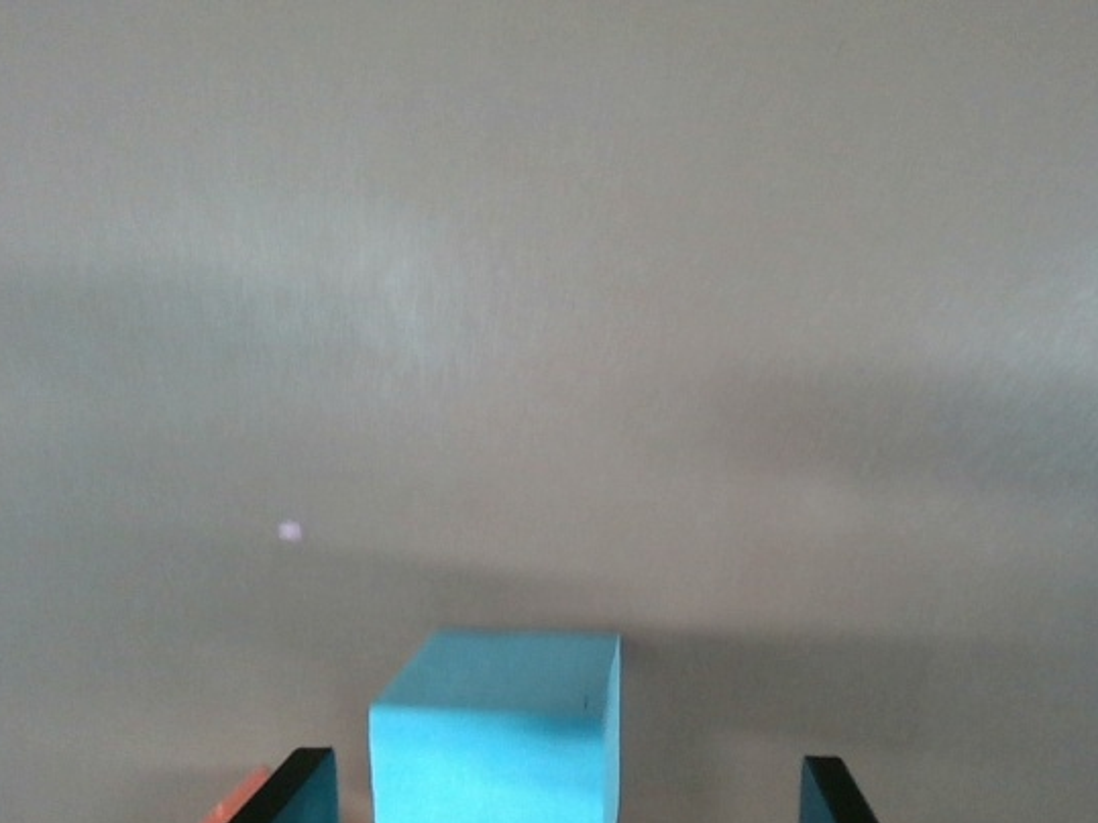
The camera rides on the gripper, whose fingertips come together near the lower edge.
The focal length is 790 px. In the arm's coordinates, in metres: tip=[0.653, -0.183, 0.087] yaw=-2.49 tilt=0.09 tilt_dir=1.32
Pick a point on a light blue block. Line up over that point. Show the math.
Light blue block: pixel (498, 775)
Spot straight below the gripper: (590, 718)
Offset right in the picture ≈ -0.024 m
Offset up in the picture ≈ -0.015 m
Picture right, in the arm's axes = (cos(yaw), sin(yaw)) = (cos(-2.49), sin(-2.49)) = (-0.795, -0.606)
Picture up, in the arm's axes = (-sin(yaw), cos(yaw)) = (0.606, -0.795)
Move = offset right × picture right + offset up × picture up = -0.024 × (-0.795, -0.606) + (-0.015) × (0.606, -0.795) = (0.010, 0.026) m
New position = tip + move = (0.653, -0.183) + (0.010, 0.026) = (0.663, -0.157) m
Distance to move = √(0.010² + 0.026²) = 0.028 m
Lined up to begin with (within 0.02 m)? 0.028 ≥ 0.02, so no
